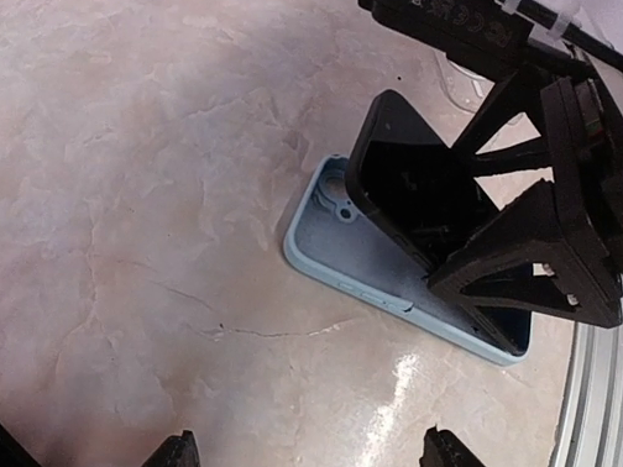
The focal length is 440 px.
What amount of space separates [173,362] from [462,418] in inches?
5.67

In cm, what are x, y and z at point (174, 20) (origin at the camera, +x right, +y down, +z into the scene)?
(-9.7, -15.3, 27.6)

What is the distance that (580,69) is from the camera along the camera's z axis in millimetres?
119

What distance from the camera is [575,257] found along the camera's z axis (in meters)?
0.111

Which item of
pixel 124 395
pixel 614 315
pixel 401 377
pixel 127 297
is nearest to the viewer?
pixel 614 315

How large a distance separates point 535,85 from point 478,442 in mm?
172

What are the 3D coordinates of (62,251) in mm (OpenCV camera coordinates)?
(-115, 8, 180)

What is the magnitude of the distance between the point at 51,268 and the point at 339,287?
13.7cm

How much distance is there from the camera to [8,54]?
221 millimetres

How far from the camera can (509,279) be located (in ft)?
0.513

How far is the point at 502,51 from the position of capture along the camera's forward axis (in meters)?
0.112

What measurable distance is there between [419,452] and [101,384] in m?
0.147

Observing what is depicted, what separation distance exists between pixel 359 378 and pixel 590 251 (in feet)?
0.402

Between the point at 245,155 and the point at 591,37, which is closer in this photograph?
the point at 591,37

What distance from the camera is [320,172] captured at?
23.8 cm

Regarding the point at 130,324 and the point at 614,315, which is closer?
the point at 614,315

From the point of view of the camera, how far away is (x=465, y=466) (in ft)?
0.238

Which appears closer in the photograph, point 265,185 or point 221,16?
point 265,185

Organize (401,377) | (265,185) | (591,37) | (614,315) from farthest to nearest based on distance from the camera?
(265,185)
(401,377)
(614,315)
(591,37)

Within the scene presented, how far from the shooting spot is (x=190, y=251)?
201 mm

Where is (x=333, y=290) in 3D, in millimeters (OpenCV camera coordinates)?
(11, 28, 214)

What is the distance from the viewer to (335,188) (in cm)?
24.0

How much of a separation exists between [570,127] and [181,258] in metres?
0.169
